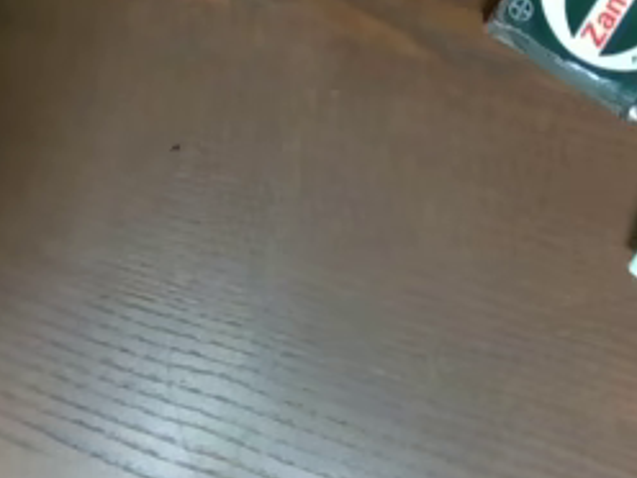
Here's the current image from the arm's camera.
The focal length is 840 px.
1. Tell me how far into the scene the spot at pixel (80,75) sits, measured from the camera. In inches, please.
About 12 inches
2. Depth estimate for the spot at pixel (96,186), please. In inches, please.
About 12 inches
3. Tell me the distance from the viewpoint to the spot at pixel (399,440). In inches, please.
About 12 inches
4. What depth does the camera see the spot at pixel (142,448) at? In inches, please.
About 12 inches
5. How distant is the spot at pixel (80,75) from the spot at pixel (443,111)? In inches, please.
About 5 inches
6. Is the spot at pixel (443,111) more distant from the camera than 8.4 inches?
Yes
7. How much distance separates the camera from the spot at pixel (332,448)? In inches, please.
About 12 inches
